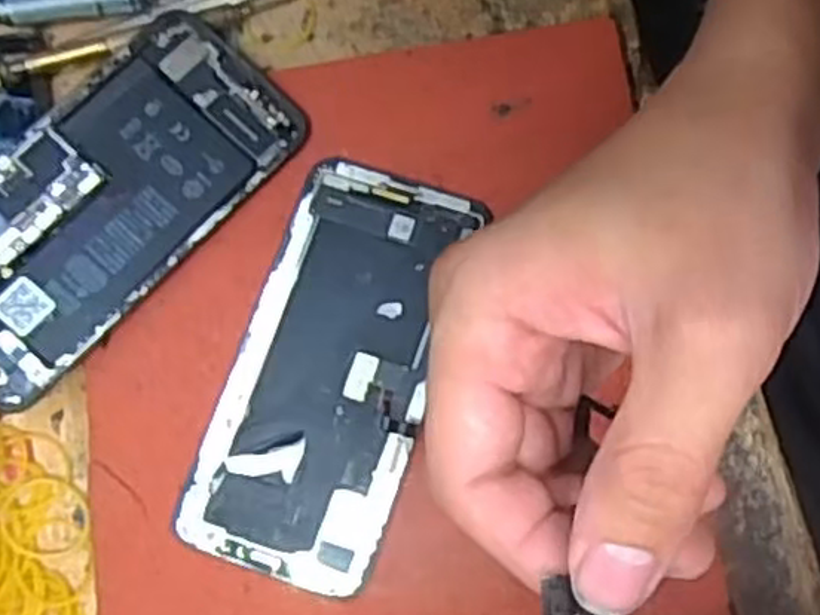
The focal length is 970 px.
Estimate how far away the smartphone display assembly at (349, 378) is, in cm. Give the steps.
Edges: (415, 180), (266, 576)
Actual size ≈ 14.4 cm
Size in pixels = √((415 - 266)² + (576 - 180)²) = 423 px
Depth = focal length · actual size / size in pixels = 970 · 14.4 / 423 = 33.0 cm
